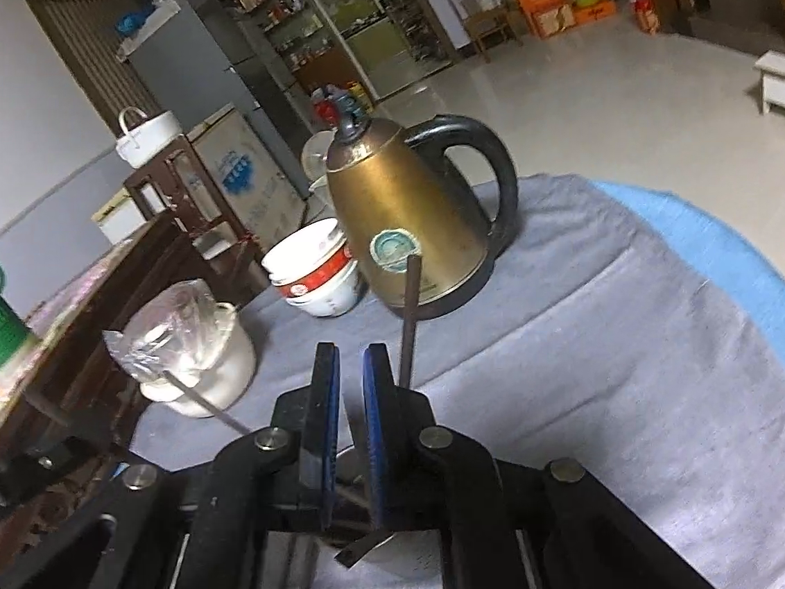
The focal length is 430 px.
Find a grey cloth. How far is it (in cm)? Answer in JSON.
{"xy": [596, 350], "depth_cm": 31.5}
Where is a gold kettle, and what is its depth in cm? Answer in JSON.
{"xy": [403, 200], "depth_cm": 42.3}
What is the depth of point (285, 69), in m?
3.768
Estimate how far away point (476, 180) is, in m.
2.083
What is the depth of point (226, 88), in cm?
271.4
